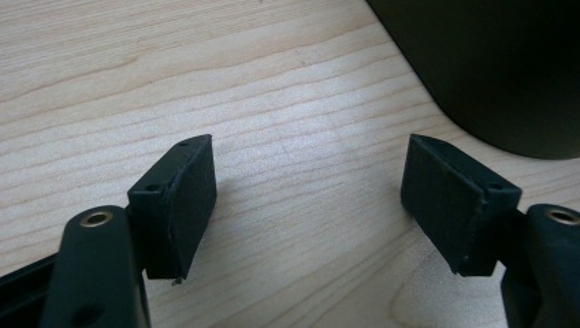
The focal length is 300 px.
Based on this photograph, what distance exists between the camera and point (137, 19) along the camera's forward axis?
142 millimetres

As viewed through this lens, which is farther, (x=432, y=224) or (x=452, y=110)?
(x=452, y=110)

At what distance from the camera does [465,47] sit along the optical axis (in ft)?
0.32

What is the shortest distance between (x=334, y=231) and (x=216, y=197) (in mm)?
41

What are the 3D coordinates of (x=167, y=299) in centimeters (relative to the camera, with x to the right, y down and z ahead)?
(-3.7, 4.1, 8.9)

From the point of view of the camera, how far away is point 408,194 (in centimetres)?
9.7

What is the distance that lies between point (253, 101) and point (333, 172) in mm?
44

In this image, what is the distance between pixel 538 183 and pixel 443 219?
60 millimetres

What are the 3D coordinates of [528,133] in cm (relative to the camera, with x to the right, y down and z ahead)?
(8.0, -1.0, 9.9)

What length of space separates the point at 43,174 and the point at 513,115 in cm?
16.4

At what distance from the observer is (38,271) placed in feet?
0.19

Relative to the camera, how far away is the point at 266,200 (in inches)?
4.06

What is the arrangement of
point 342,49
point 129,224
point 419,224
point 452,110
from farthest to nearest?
point 342,49, point 452,110, point 419,224, point 129,224

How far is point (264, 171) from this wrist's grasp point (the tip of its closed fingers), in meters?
0.02

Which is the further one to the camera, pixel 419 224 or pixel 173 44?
pixel 173 44

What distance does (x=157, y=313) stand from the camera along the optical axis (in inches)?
3.44

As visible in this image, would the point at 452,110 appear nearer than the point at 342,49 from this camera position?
Yes

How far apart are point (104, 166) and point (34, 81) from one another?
57 millimetres

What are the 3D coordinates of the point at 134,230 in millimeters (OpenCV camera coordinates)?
(-34, 14, 64)

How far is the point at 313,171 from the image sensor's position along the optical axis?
0.11m

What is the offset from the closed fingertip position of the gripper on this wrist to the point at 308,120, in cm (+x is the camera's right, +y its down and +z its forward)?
(0.3, -1.2, 1.0)

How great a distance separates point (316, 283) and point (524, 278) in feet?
0.17

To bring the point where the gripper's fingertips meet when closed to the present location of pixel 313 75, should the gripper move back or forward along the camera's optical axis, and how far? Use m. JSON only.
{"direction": "forward", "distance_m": 0.020}

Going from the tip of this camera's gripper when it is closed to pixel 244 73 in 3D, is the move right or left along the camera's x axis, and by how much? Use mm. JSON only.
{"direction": "left", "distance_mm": 25}

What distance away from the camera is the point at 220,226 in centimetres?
9.9

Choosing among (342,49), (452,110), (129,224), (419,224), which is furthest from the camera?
(342,49)

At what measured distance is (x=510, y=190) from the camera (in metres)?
0.06
